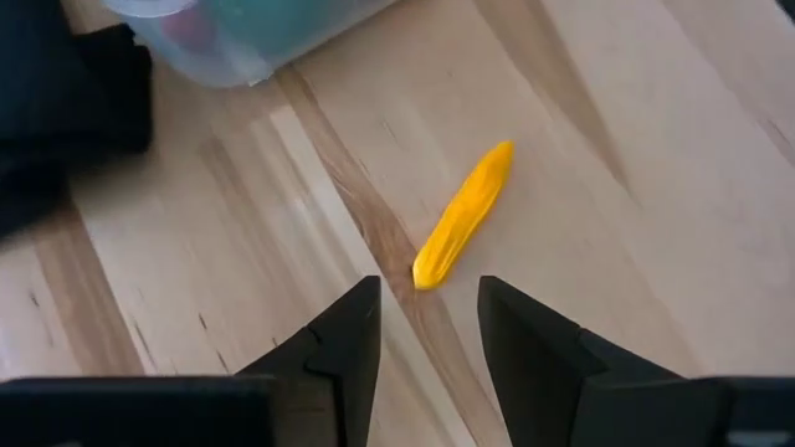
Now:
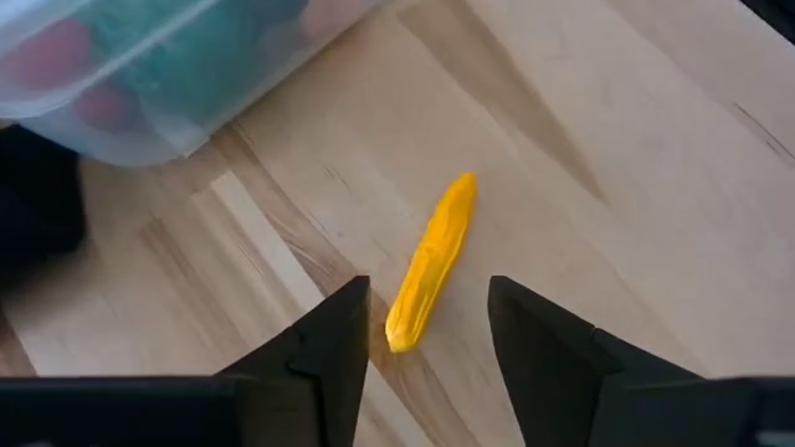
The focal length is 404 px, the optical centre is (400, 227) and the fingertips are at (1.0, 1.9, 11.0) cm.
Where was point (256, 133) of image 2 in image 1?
[316, 75]
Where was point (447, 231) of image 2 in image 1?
[482, 189]
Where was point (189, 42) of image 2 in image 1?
out of view
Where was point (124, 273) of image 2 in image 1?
[183, 181]
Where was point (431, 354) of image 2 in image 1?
[449, 297]
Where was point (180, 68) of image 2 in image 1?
[261, 4]
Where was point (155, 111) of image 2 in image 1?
[230, 38]
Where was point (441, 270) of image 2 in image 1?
[471, 222]
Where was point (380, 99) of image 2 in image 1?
[435, 62]
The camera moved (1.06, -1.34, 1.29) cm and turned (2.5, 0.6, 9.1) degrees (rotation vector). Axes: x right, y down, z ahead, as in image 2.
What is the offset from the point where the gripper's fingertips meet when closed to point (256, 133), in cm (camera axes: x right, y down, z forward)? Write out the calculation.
Same point in image 1: (316, 75)
Lens distortion: small
Corrected for the turn = (316, 75) rotated by (-2.5, -0.6, -9.1) degrees = (291, 110)
Shift in x = 291 - 256 = 35 px
Pixels from centre = 291 - 400 = -109 px
Depth = (focal length × move right - pixels from centre × move ahead) / shift = (404 × 1.06 - (-109) × 1.29) / 35 = (428.24 - (-140.61)) / 35 = 568.85 / 35 = 16.3 cm
Right of the camera = (x - centre x) × depth / focal length = (256 - 400) × 16.3 / 404 = -5.8 cm
Down from the camera = (y - centre y) × depth / focal length = (133 - 227) × 16.3 / 404 = -3.8 cm
From the fingertips = (right, down, depth) - fingertips = (-5.8, -3.8, 16.3) - (1.0, 1.9, 11.0) = (-6.8, -5.7, 5.3) cm
Between the fingers? no
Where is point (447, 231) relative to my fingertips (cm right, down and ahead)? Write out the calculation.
Same point in image 1: (482, 189)
Lens distortion: small
Corrected for the turn = (482, 189) rotated by (-2.5, -0.6, -9.1) degrees = (472, 195)
Shift in y = 195 - 231 = -36 px
Pixels from centre = 195 - 227 = -32 px
Depth = (focal length × move down - pixels from centre × move ahead) / shift = (404 × (-1.34) - (-32) × 1.29) / (-36) = (-541.36 - (-41.28)) / (-36) = -500.08 / (-36) = 13.9 cm
Right of the camera = (x - centre x) × depth / focal length = (447 - 400) × 13.9 / 404 = 1.6 cm
Down from the camera = (y - centre y) × depth / focal length = (231 - 227) × 13.9 / 404 = 0.1 cm
From the fingertips = (right, down, depth) - fingertips = (1.6, 0.1, 13.9) - (1.0, 1.9, 11.0) = (0.6, -1.8, 2.9) cm
Between the fingers? no
